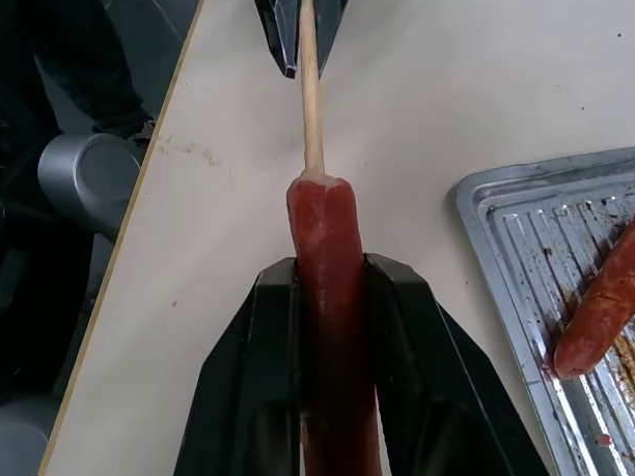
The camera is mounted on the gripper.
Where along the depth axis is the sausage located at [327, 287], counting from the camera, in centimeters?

About 8.3 centimeters.

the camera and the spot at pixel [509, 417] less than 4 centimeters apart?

No.

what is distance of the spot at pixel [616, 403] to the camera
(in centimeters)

About 16.6 centimeters.

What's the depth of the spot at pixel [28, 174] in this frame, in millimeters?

About 318 millimeters.

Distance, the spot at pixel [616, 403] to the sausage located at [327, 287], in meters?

About 0.156 meters.

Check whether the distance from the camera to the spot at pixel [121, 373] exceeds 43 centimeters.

No.

